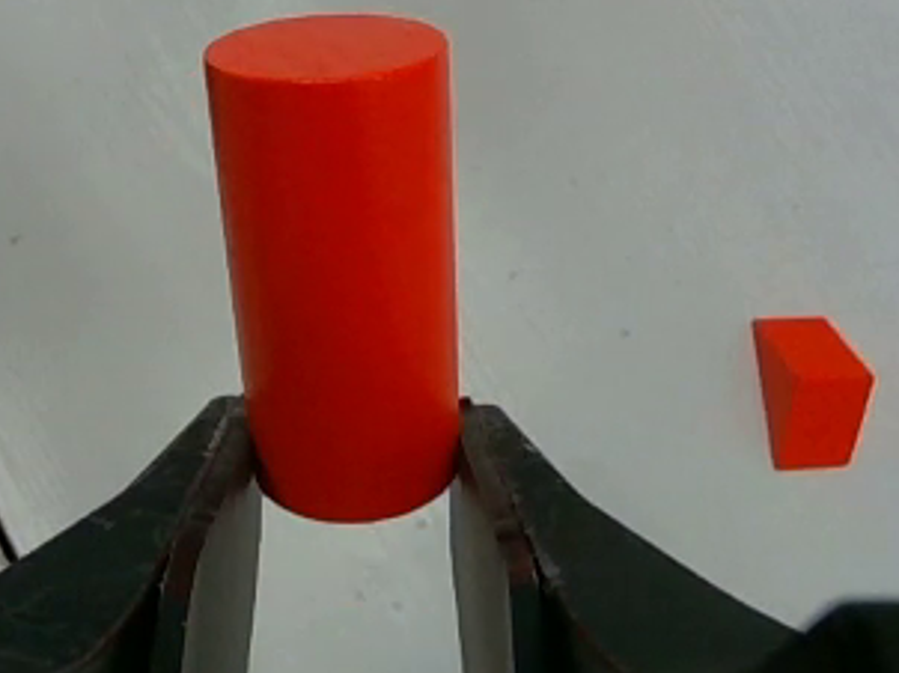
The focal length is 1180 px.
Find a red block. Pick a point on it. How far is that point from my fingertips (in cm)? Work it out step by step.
Where the fingertips would meet: pixel (353, 428), depth ~ 14.9 cm
Red block: pixel (817, 385), depth ~ 34.8 cm
Forward = object depth - fingertip depth = 34.8 - 14.9 = 19.9 cm
Right of the fingertips ~ 13.8 cm
Down from the fingertips ~ 1.6 cm
Straight-line distance = sqrt(forward**2 + right**2 + down**2) = sqrt(19.9**2 + 13.8**2 + 1.6**2) = 24.3 cm
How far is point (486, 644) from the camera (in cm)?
10.6
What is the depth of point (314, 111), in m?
0.11
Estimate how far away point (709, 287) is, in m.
0.38
